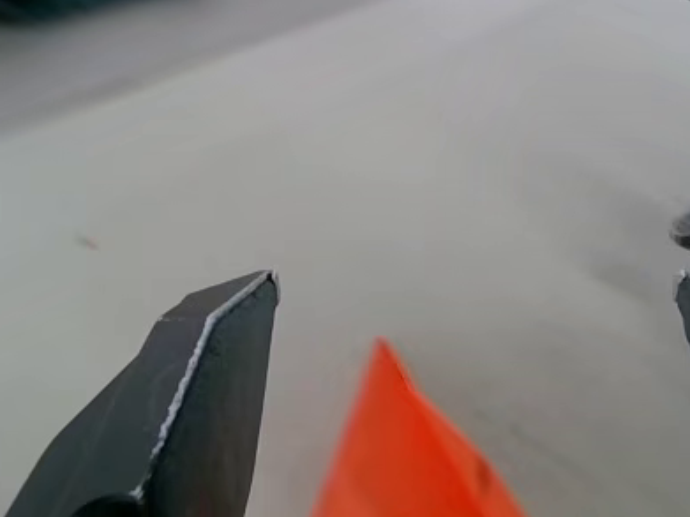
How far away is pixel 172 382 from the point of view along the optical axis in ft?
0.231

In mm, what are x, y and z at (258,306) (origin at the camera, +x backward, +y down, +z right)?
(-97, 6, -11)

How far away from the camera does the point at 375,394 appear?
0.222m

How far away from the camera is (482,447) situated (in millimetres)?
214

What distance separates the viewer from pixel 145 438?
6.5cm

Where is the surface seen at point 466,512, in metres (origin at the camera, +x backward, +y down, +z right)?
(-0.196, 0.072, 0.035)

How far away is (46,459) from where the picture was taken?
0.216 feet

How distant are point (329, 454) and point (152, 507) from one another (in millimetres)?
148

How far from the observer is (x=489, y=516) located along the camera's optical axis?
0.197m

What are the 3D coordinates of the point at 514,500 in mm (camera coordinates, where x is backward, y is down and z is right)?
(-202, 71, 50)

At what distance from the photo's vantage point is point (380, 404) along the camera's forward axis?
219 millimetres

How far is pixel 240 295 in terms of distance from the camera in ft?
0.296

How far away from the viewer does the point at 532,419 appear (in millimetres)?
226
